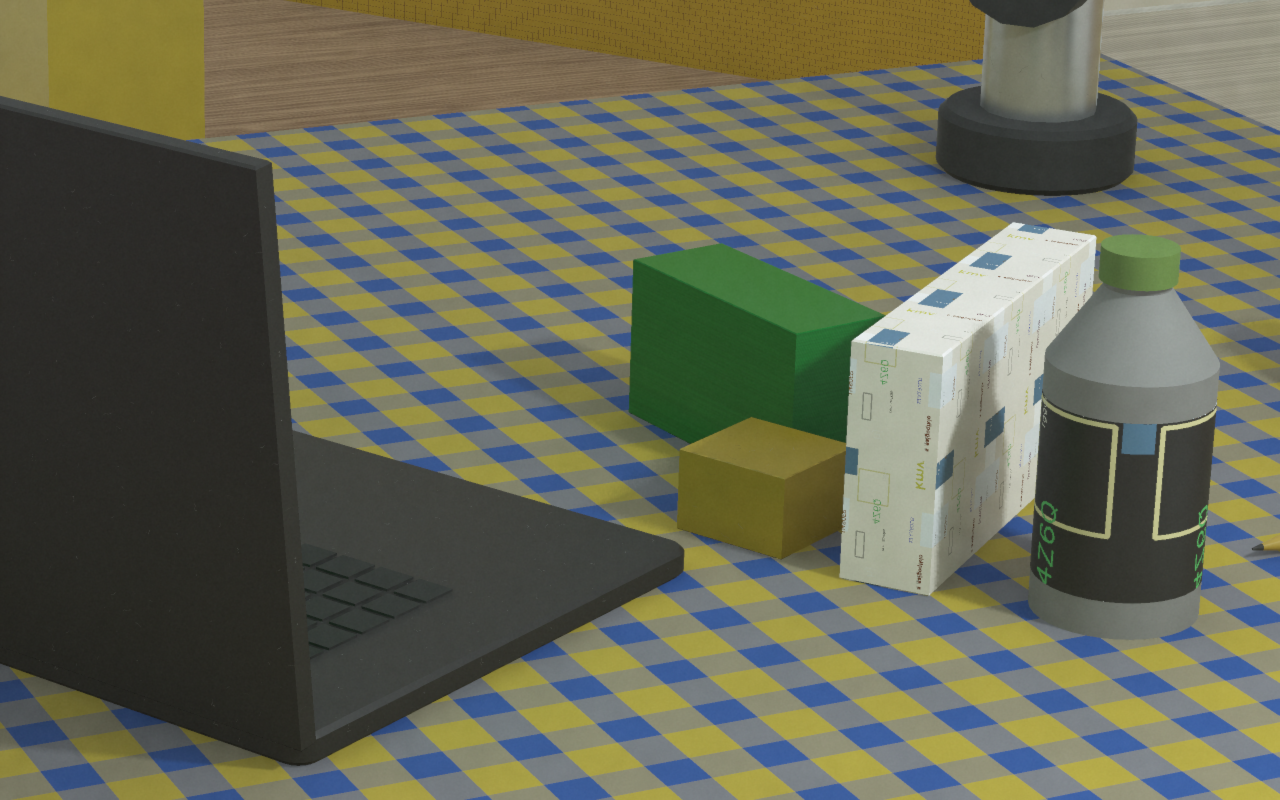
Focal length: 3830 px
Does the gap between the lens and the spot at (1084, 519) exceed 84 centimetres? yep
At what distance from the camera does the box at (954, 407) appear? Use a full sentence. The camera sees the box at (954, 407) at a depth of 148 centimetres.
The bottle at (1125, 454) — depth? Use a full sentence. Measured from the camera, the bottle at (1125, 454) is 144 centimetres away.
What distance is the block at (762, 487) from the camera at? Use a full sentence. Measured from the camera, the block at (762, 487) is 152 centimetres away.
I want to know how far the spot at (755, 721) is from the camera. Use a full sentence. Relative to the camera, the spot at (755, 721) sits at a depth of 138 centimetres.
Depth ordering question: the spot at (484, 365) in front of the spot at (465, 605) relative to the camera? nope
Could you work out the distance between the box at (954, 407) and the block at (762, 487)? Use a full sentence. The box at (954, 407) and the block at (762, 487) are 9 centimetres apart.
